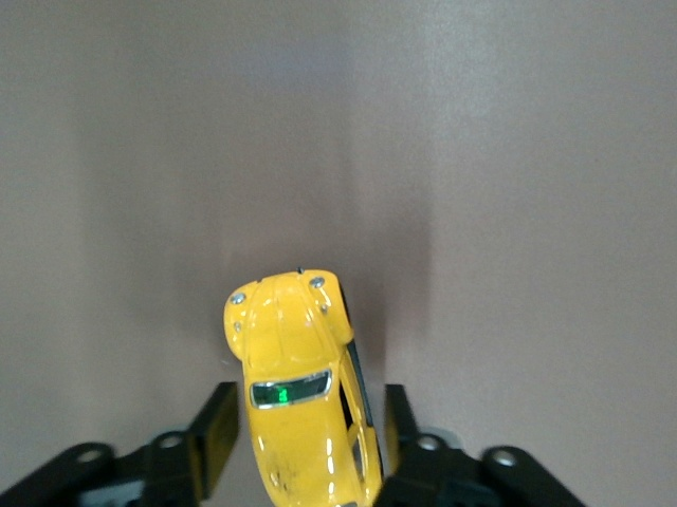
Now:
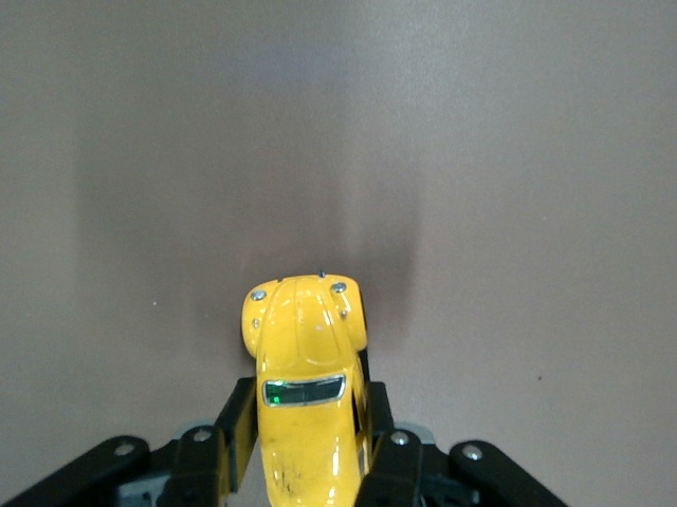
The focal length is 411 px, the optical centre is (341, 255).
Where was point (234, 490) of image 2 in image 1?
on the gripper
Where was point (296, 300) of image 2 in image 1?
moved
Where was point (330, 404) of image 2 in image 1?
moved
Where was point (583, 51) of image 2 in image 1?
[607, 398]
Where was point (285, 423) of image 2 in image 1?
moved
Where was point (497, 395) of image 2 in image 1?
out of view
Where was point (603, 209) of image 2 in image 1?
out of view
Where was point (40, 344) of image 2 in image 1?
out of view
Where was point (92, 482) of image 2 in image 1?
on the gripper
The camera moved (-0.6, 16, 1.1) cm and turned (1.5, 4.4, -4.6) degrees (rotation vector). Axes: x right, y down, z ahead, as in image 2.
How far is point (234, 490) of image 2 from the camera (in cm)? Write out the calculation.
In image 1: it moves with the camera, so can't triangulate
Depth by eye ~ 12.5 cm
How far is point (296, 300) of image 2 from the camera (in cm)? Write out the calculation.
In image 1: it moved, so can't triangulate
Depth by eye ~ 14.6 cm
